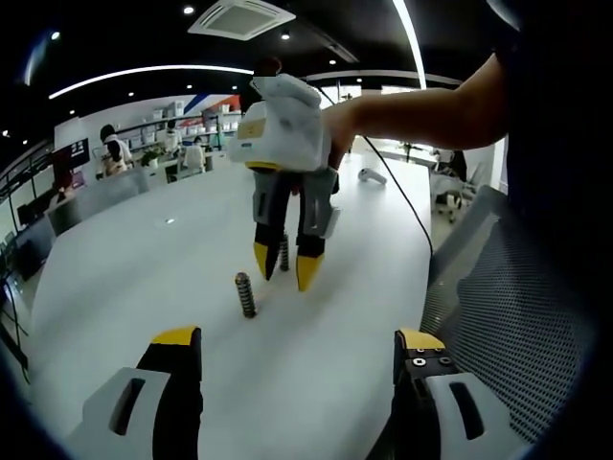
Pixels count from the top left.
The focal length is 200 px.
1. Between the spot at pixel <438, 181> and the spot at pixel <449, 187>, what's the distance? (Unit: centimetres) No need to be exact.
25 cm
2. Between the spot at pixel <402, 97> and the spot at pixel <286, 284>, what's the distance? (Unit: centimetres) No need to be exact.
30 cm
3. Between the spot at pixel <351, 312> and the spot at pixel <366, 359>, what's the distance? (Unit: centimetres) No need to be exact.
7 cm
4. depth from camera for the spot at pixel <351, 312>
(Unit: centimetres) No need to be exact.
23 cm
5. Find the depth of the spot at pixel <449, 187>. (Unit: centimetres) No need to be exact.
268 cm
